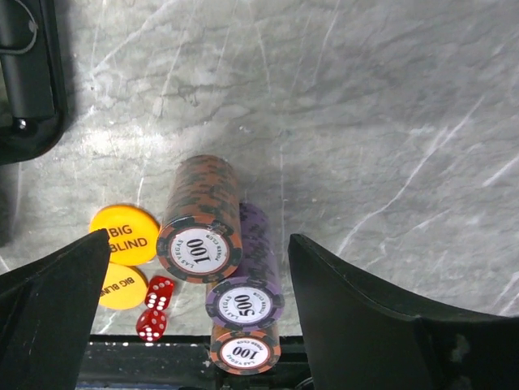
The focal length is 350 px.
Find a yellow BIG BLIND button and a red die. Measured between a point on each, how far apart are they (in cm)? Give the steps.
Yellow BIG BLIND button: at (131, 227), depth ~ 23.4 cm
Red die: at (150, 327), depth ~ 26.6 cm
Difference across the image ~ 7.9 cm
Depth difference = 26.6 - 23.4 = 3.2 cm
Distance = sqrt(difference across the image**2 + depth difference**2) = sqrt(7.9**2 + 3.2**2) = 8.5 cm
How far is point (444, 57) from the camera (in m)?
0.177
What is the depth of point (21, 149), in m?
0.184
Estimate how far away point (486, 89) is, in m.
0.185
